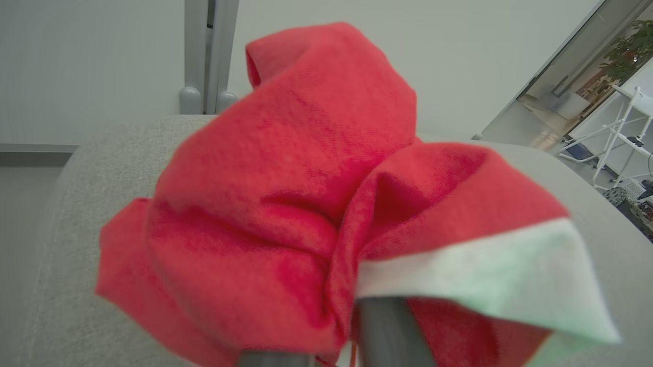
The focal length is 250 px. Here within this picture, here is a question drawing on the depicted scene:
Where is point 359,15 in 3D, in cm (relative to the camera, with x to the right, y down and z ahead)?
(6.9, -34.0, 49.8)

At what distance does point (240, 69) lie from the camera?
0.503 meters

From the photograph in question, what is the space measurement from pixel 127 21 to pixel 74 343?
1.517 ft

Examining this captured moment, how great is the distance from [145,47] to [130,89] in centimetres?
8.9

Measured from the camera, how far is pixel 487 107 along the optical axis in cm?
88.1

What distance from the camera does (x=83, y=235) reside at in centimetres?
16.0

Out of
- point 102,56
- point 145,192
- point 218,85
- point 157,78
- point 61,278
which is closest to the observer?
point 61,278

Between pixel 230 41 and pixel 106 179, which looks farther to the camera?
pixel 230 41

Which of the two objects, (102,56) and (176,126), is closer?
(176,126)

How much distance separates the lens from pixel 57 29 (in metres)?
0.350

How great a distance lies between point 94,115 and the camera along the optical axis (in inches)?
18.17

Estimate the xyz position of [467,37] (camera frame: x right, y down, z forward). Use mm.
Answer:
(361, -373, 623)

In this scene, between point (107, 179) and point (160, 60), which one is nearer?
point (107, 179)

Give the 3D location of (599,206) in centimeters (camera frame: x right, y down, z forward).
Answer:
(56.9, 4.7, 49.1)

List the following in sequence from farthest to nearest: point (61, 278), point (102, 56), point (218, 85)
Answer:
1. point (218, 85)
2. point (102, 56)
3. point (61, 278)

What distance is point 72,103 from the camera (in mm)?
434

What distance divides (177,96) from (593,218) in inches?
32.19

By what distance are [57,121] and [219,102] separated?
29.4cm

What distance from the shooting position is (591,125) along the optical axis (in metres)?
2.569

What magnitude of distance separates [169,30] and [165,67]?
0.067m

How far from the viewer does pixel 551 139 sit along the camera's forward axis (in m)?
2.758

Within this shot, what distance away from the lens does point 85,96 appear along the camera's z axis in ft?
1.419

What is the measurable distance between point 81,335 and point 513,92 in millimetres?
1158
